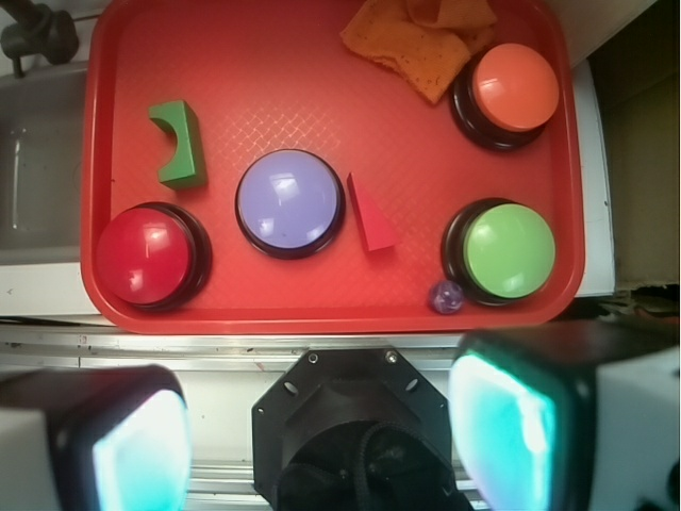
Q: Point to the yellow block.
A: yellow block not found
Q: Locate a green button with one point.
A: column 510, row 249
Q: Give a pixel on the tray, and its distance along the optical axis in m.
A: column 277, row 76, 0.286 metres
Q: Locate the green arch block with one point.
A: column 180, row 144
Q: Quick one: depth of point column 444, row 369? (in m)
A: 0.277
